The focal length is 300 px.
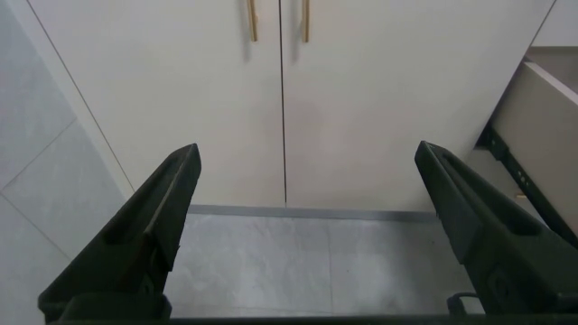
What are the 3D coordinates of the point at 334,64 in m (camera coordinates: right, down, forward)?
(0.083, -0.184, 0.529)

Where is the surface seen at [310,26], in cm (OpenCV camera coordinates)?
(3.6, -23.2, 48.4)

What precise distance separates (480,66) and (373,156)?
268 millimetres

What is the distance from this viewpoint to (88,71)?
0.56 metres

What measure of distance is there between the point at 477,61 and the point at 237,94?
0.44m

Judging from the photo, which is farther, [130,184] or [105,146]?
[130,184]

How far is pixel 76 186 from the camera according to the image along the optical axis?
651mm

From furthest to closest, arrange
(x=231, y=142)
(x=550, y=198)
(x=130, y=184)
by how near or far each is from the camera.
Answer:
(x=130, y=184), (x=231, y=142), (x=550, y=198)

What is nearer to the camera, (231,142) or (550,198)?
(550,198)

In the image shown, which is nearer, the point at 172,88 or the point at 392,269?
the point at 172,88

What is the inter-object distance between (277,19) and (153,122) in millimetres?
350

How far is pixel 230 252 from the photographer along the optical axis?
2.839ft

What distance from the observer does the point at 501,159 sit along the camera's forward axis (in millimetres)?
578

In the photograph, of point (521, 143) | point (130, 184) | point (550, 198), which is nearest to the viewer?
point (550, 198)

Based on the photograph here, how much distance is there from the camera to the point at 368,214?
91.2 cm

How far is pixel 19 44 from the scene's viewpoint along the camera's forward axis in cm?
50.5

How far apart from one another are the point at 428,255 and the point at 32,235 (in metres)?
0.94

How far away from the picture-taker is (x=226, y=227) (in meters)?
0.93

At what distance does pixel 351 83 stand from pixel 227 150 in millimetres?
318

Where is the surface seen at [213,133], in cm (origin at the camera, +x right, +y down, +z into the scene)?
(-16.6, -7.4, 65.3)

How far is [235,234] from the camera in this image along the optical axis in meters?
0.91

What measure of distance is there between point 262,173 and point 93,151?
0.41m

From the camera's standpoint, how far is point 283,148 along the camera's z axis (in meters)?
0.68
